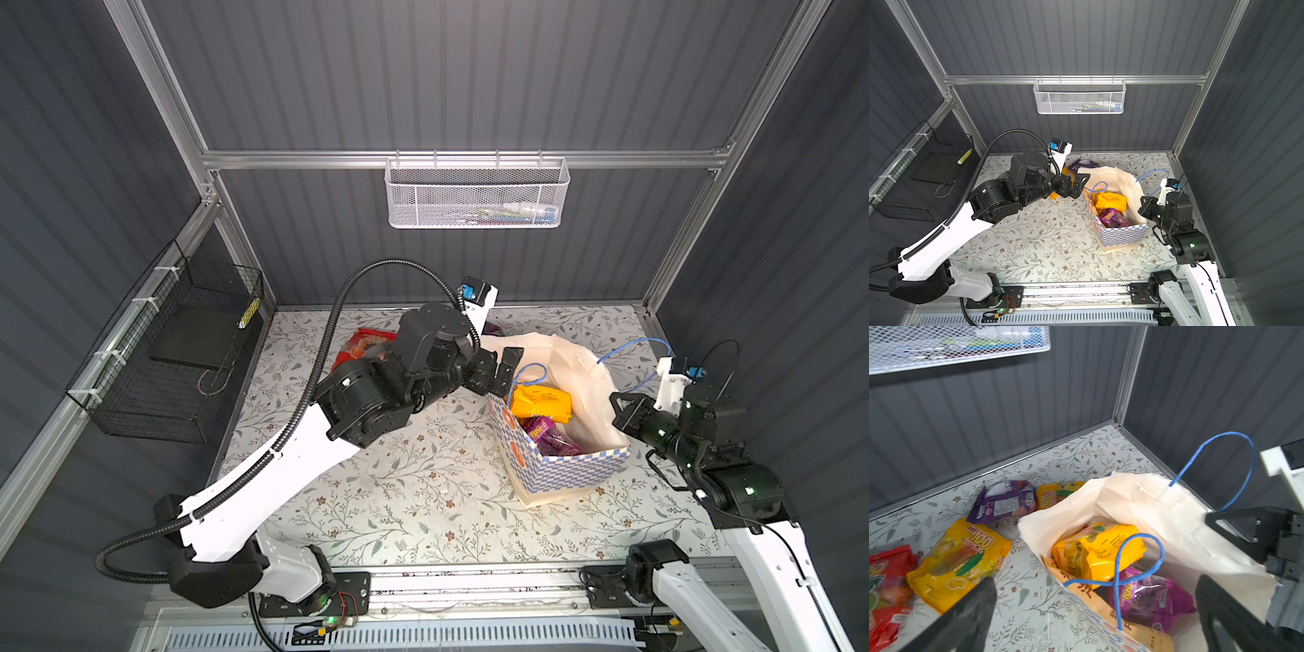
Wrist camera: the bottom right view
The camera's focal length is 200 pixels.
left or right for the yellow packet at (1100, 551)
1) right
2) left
1
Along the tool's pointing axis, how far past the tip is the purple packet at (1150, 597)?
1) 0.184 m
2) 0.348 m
1
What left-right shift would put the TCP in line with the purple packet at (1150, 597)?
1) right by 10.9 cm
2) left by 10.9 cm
1
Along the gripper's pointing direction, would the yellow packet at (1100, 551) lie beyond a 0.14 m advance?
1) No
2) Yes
2
